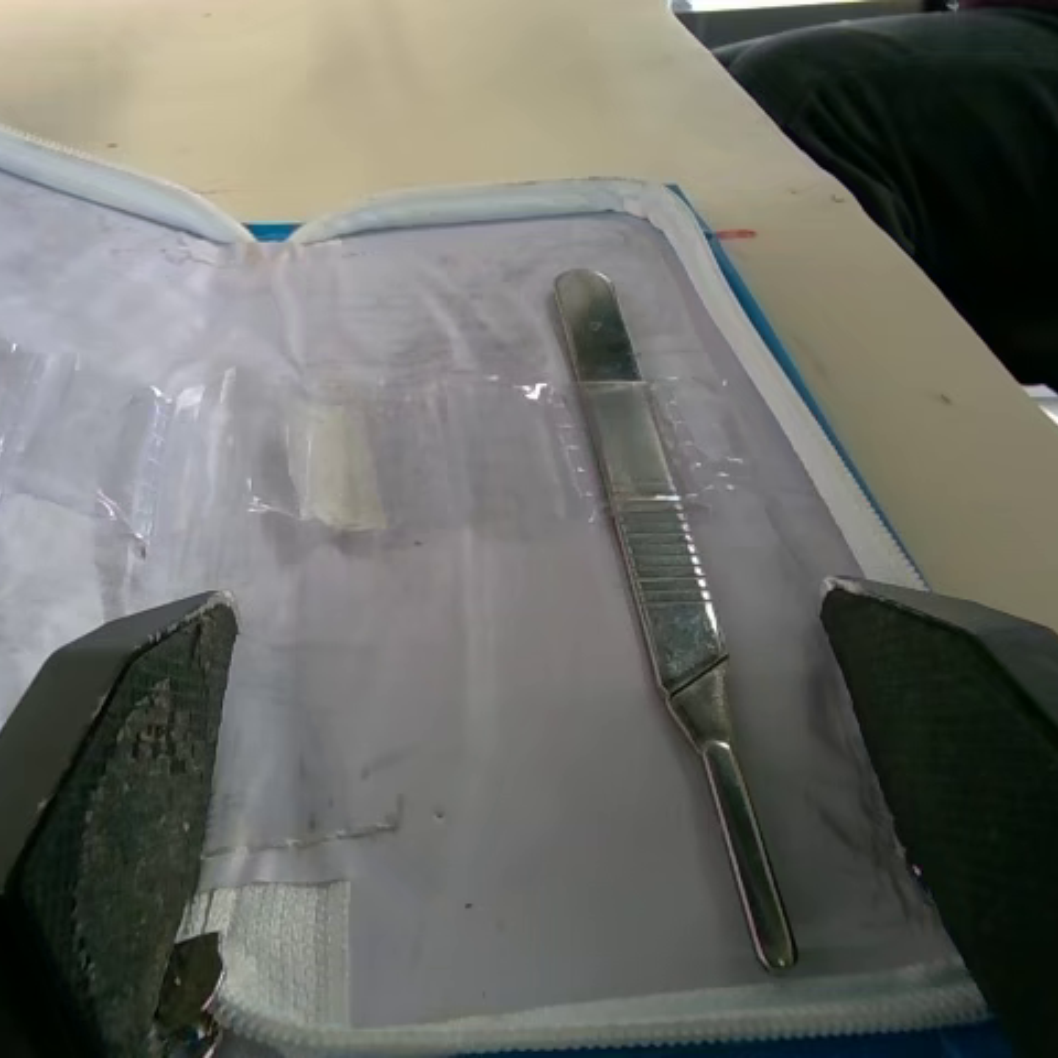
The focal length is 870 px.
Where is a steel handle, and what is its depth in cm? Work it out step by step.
Pixel: (748, 858)
Opposite edges: (714, 742), (781, 968)
Size in the image = √((781 - 714)² + (968 - 742)²) = 236 px
Real size ≈ 2.2 cm
Distance from the camera = focal length · real size / size in the image = 870 · 2.2 / 236 = 8.1 cm
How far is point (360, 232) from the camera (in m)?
0.173
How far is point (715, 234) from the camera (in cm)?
17.3
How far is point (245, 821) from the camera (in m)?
0.087
